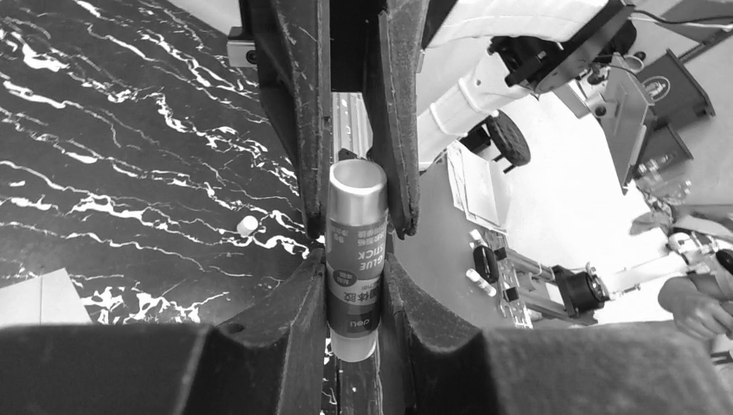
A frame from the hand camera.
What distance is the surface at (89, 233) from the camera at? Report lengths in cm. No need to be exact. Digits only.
38
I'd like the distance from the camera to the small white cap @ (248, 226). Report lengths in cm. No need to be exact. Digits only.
49
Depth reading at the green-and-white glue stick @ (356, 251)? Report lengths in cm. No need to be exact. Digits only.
11
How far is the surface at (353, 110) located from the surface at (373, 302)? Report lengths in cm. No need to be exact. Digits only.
73
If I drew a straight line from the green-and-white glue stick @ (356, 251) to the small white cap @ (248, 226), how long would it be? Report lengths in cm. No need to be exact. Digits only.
40
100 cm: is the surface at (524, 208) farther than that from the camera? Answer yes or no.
Yes
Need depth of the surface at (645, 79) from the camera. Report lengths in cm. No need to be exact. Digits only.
227
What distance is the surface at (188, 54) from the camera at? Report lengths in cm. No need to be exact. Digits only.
58
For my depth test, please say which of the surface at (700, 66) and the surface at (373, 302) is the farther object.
surface at (700, 66)
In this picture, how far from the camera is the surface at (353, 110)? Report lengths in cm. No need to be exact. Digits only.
82
